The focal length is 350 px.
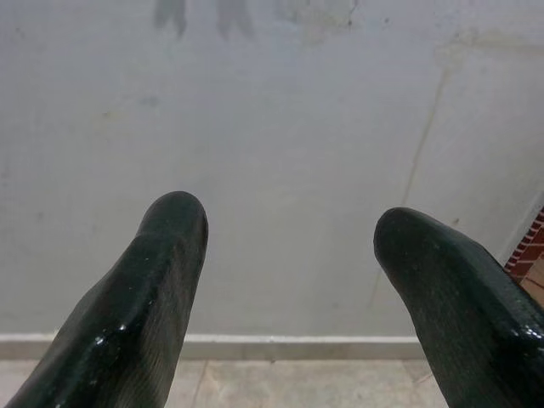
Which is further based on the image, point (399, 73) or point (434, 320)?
point (399, 73)

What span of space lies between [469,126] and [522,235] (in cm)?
32.7

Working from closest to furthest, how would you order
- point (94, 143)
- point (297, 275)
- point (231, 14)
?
point (231, 14), point (94, 143), point (297, 275)

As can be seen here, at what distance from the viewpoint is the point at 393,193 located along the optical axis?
0.691 meters

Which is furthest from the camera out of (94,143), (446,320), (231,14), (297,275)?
(297,275)

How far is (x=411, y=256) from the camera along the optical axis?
8.7 cm

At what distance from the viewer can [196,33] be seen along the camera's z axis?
502mm

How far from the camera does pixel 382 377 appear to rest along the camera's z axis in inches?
36.40

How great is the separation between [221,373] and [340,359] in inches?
12.76

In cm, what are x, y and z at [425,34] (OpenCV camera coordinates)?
(23.2, -26.2, 53.1)

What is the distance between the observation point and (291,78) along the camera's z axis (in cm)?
55.0

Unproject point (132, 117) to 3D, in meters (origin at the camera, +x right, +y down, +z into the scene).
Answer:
(-0.234, -0.142, 0.567)

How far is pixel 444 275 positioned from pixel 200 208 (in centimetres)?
6.3

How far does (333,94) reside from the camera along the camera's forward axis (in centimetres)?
57.1

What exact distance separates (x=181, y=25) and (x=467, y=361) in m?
0.544

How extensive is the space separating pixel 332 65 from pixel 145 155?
1.145 feet

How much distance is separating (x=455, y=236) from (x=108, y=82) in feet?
1.894

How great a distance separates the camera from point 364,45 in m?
0.531

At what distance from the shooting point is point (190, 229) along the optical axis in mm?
84

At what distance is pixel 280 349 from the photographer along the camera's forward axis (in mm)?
914

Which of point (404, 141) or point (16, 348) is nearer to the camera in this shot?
point (404, 141)

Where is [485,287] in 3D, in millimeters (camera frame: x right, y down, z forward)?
(39, 15, 64)
